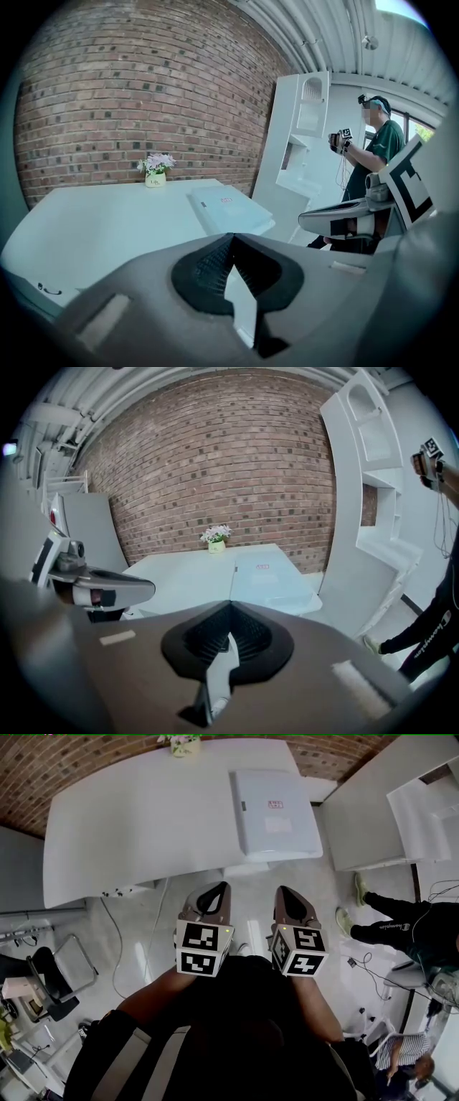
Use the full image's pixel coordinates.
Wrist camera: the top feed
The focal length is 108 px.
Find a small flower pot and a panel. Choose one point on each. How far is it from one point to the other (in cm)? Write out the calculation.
Small flower pot: at (155, 172), depth ≈ 50.3 cm
Panel: at (230, 210), depth ≈ 40.1 cm
Difference across the image ≈ 42.8 cm
Depth difference = 50.3 − 40.1 = 10.2 cm
Distance = √(difference across the image² + depth difference²) = √(42.8² + 10.2²) = 44.0 cm
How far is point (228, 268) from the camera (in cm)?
9.4
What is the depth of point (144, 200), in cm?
42.0
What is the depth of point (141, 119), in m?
0.459
